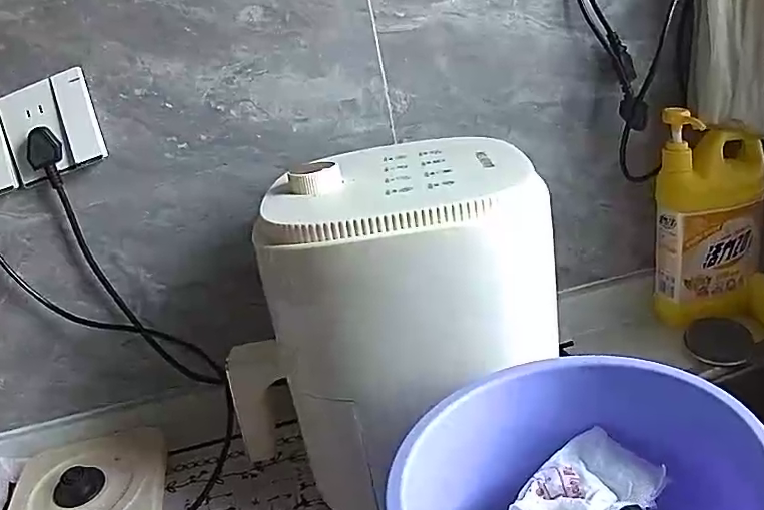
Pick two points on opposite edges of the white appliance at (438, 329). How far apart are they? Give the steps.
True size ≈ 19.0 cm
Edges: (275, 339), (556, 323)
Apparent size = √((556 - 275)² + (339 - 323)²) = 281 px
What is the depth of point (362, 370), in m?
0.389
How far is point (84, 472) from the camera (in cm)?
53.7
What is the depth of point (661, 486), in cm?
29.8
